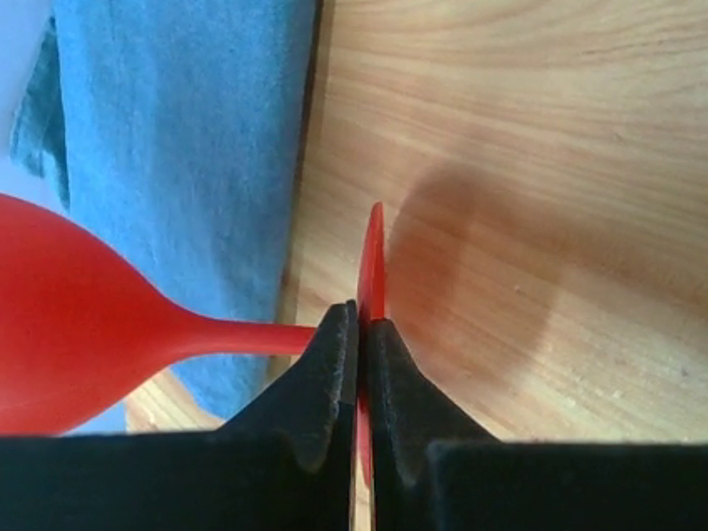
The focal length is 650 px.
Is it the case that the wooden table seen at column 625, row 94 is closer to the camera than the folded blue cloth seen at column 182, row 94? yes
